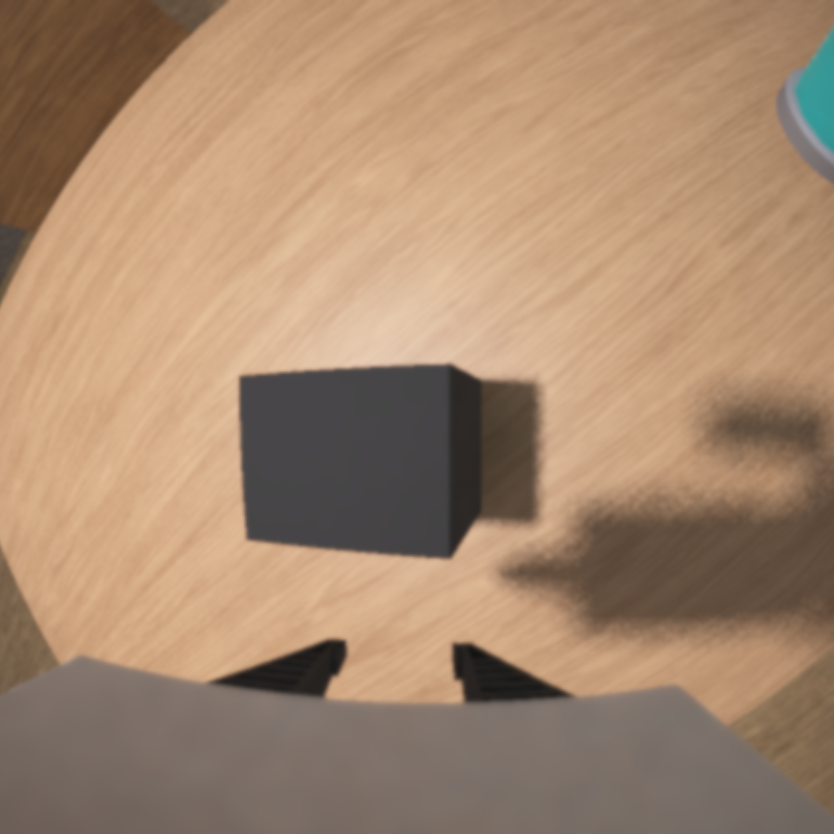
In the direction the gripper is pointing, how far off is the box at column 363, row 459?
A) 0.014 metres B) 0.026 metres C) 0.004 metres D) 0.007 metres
B
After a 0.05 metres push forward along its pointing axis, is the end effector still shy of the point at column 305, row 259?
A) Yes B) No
A
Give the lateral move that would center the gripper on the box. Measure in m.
0.015 metres to the left
